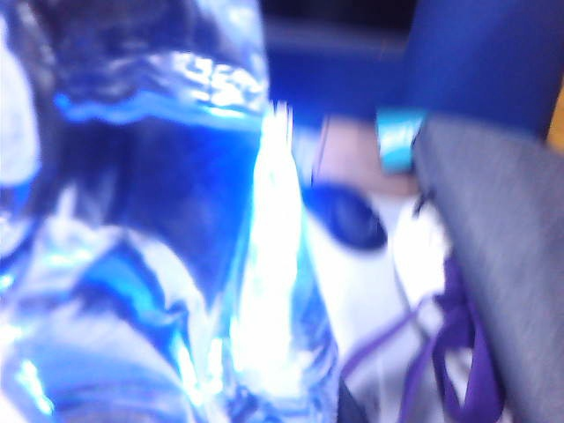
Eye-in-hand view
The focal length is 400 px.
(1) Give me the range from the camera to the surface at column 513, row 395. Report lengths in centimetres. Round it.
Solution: 23 centimetres
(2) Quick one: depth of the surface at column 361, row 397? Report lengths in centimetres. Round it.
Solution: 29 centimetres
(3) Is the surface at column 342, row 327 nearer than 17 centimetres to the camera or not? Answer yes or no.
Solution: no
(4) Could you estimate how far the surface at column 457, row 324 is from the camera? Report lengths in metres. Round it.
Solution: 0.27 metres
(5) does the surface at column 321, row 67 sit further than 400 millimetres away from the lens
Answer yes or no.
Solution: yes
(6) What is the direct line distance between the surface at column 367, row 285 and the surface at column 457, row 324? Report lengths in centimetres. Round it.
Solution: 11 centimetres
